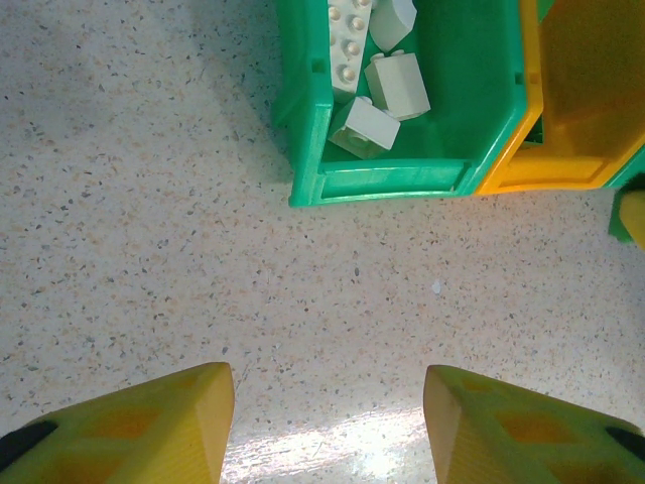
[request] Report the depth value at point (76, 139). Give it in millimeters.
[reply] about 204 mm
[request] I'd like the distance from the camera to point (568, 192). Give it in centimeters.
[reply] about 32.6 cm
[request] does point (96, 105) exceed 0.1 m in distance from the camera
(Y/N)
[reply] Y
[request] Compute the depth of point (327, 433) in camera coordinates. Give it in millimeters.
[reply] about 249 mm
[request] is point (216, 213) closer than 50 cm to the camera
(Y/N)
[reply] Y
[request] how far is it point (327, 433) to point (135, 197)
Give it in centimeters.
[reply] about 18.3 cm
